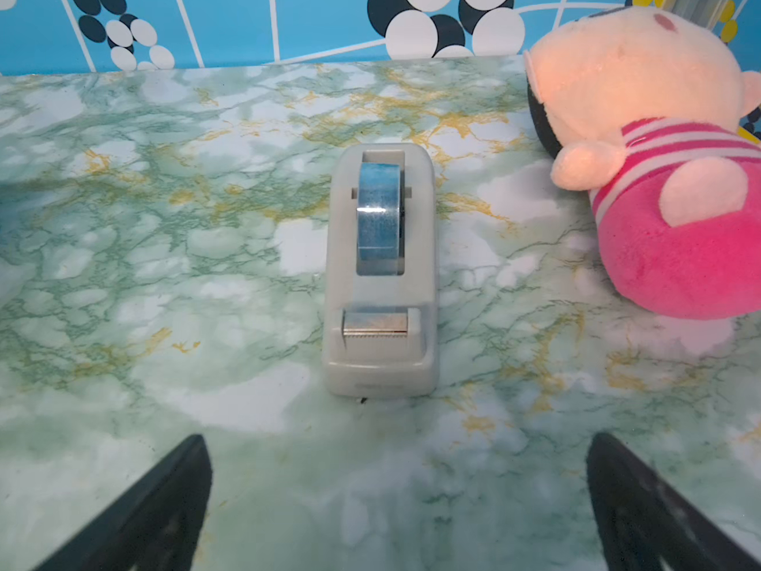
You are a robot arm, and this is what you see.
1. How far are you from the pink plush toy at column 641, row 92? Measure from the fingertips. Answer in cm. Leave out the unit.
19.4
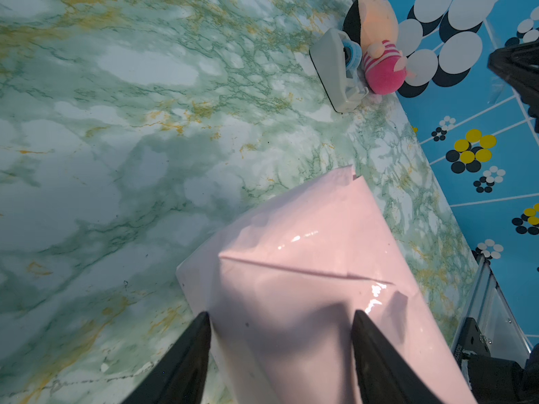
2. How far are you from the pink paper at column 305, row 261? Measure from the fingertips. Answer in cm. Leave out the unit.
2.8
